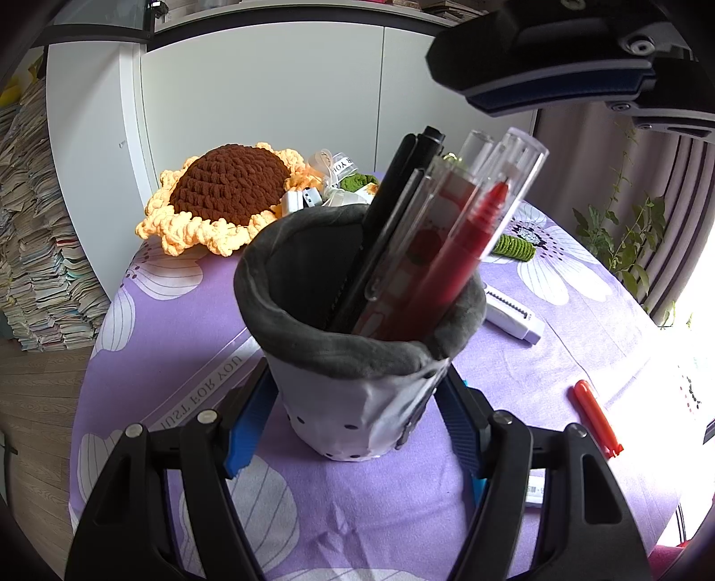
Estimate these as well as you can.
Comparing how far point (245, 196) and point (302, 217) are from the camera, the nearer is point (302, 217).
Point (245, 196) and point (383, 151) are 488 millimetres apart.
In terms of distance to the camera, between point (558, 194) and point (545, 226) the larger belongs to point (558, 194).
